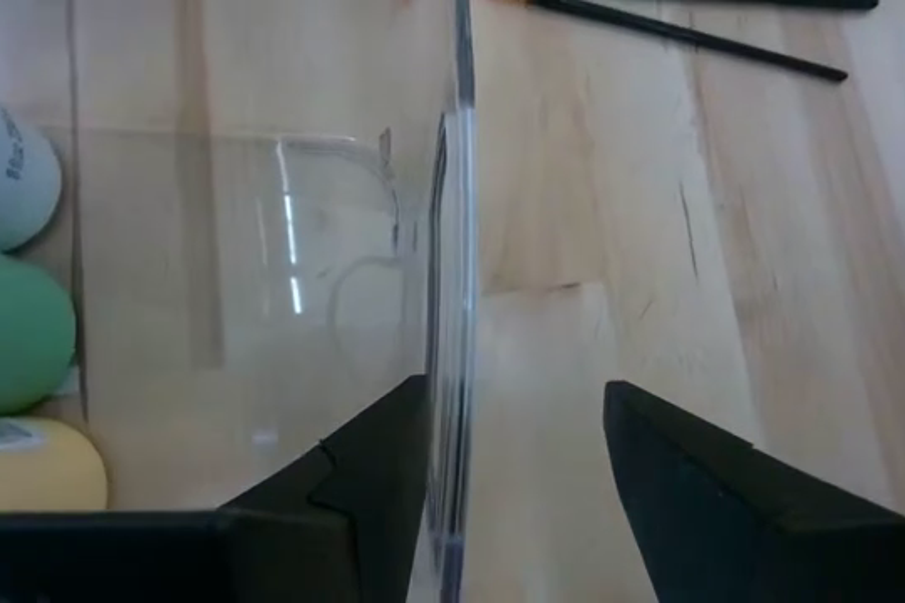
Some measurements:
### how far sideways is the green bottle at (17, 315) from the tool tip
My estimate is 134 mm left.

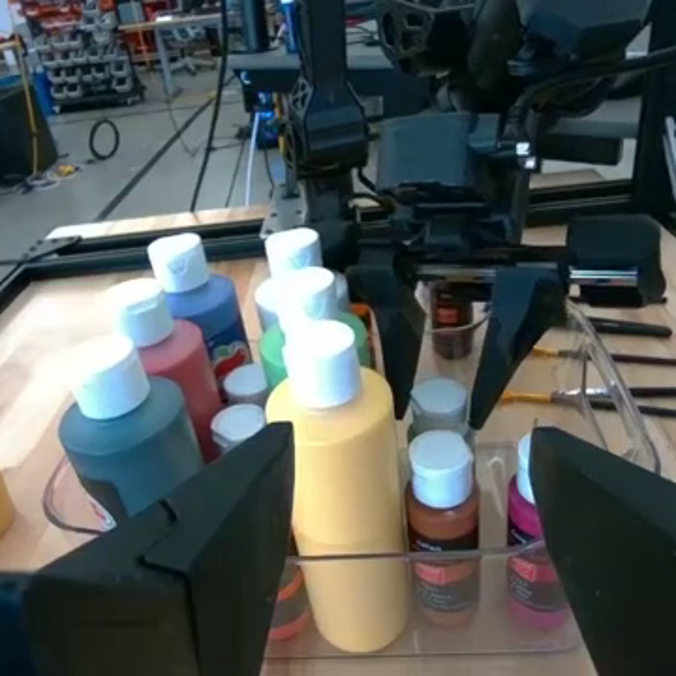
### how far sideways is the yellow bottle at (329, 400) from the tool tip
My estimate is 21 mm left.

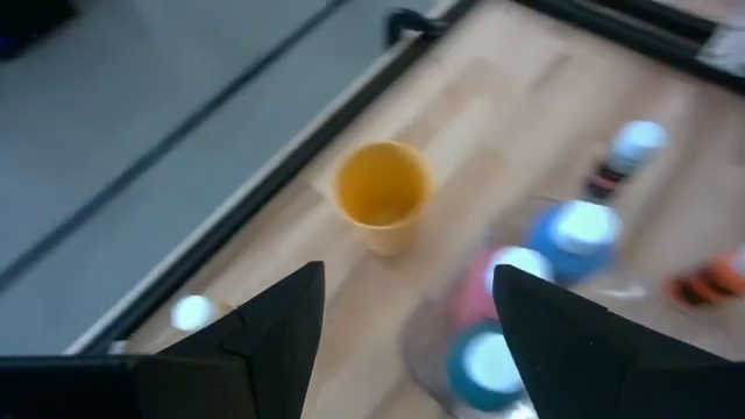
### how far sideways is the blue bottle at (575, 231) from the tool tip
My estimate is 102 mm right.

